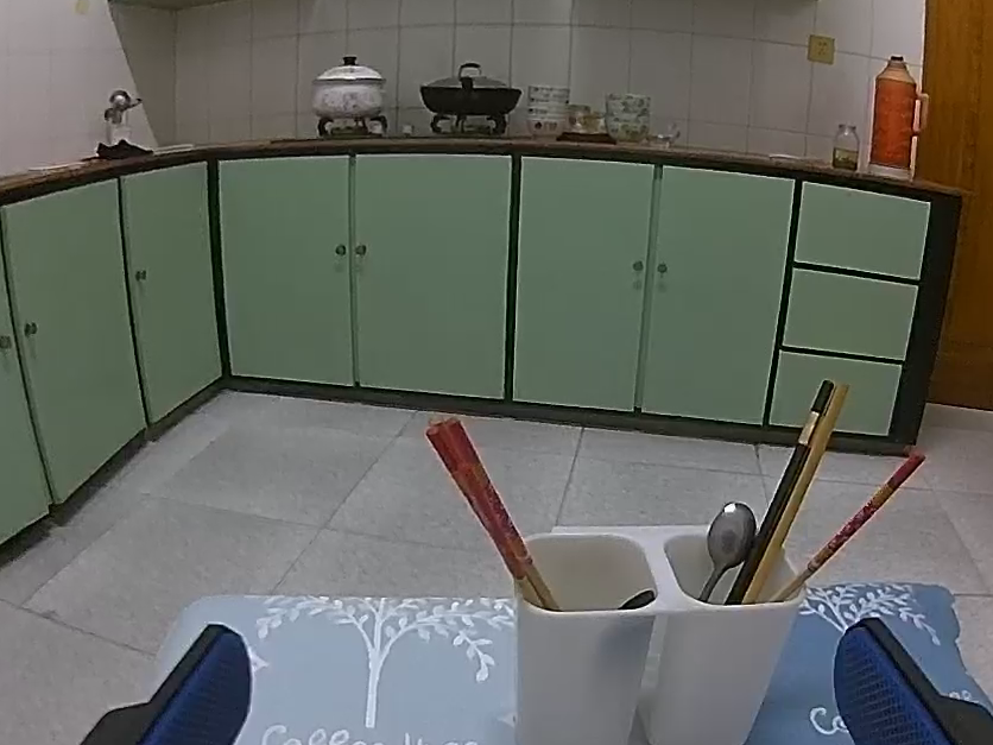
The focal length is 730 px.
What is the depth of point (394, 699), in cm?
43.1
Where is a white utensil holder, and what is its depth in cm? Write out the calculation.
Pixel: (577, 657)
Edge pixels: (517, 649), (647, 649)
Size in the image = 647 - 517 = 130 px
Real size ~ 6.6 cm
Depth = focal length * real size / size in the image = 730 * 6.6 / 130 = 37.1 cm
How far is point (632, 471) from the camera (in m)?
1.848
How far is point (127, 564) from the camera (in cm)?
133.7
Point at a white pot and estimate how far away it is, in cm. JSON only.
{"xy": [347, 88], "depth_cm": 200.1}
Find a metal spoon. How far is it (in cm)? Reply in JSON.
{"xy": [729, 540], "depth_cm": 40.6}
